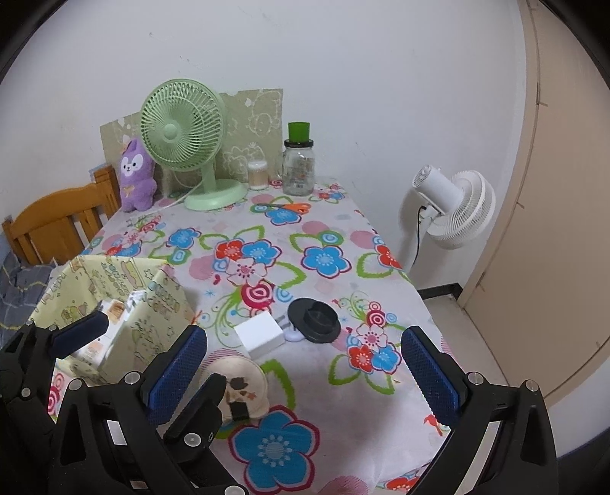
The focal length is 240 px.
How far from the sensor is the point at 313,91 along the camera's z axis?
0.536m

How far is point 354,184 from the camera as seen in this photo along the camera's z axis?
0.738 metres

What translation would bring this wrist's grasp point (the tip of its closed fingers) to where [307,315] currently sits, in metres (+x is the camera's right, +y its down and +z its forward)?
(0.003, 0.028, 0.139)

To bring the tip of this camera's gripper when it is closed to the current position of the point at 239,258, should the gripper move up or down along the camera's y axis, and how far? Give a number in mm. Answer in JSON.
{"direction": "up", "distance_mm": 40}

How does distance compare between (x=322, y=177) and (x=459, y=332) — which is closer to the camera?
(x=322, y=177)

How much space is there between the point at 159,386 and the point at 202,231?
0.435 meters

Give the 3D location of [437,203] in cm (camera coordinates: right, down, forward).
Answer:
(41.5, -17.6, 62.5)

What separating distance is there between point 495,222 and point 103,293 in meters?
1.448

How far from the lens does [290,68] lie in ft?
1.583

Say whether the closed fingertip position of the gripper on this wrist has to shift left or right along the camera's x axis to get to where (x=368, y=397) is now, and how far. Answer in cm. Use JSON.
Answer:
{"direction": "right", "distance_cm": 6.6}

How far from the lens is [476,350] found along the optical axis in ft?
3.142

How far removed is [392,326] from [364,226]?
247 mm

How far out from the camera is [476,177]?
21.74 inches

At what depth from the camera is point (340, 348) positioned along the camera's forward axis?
25.8cm

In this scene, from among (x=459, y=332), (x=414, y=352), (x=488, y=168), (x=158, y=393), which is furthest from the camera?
(x=459, y=332)

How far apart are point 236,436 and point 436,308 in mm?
1334

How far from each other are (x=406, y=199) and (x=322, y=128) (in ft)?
1.358

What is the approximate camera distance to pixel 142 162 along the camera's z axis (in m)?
0.498

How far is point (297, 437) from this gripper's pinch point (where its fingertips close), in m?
0.140

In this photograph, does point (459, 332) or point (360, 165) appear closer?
point (360, 165)

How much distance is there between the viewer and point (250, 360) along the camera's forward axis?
235mm

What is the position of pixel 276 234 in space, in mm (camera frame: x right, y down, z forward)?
(-50, -49, 443)

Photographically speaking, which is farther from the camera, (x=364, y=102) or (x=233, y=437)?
(x=364, y=102)

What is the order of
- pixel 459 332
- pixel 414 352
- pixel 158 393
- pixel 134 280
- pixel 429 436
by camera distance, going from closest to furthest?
1. pixel 158 393
2. pixel 414 352
3. pixel 429 436
4. pixel 134 280
5. pixel 459 332

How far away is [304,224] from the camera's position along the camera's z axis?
1.549ft

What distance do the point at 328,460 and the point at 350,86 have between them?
0.791m

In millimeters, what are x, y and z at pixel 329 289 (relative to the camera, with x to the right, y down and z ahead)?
(38, 42, 332)
